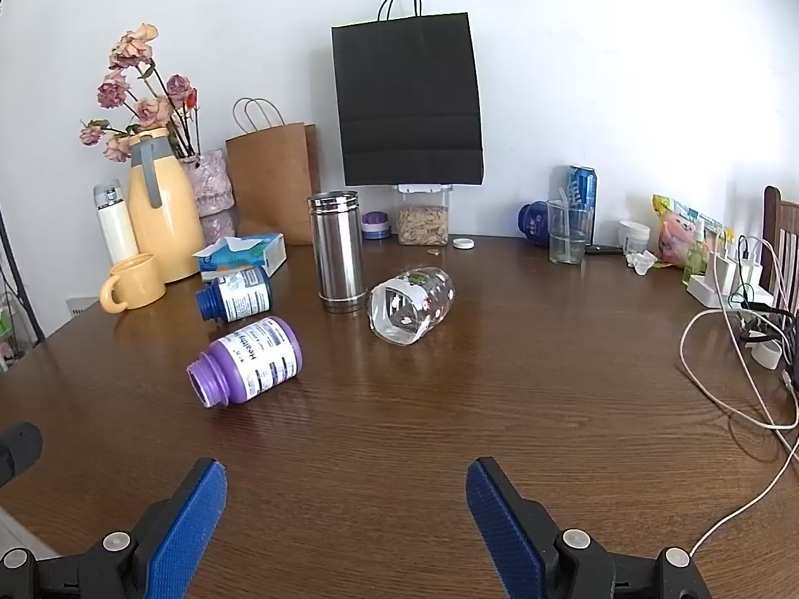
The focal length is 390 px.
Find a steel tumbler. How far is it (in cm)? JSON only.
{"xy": [337, 251], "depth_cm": 46.6}
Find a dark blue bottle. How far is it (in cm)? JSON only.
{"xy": [235, 295], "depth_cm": 48.0}
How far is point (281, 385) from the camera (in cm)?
38.2
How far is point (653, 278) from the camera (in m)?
0.522
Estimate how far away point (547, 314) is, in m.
0.447
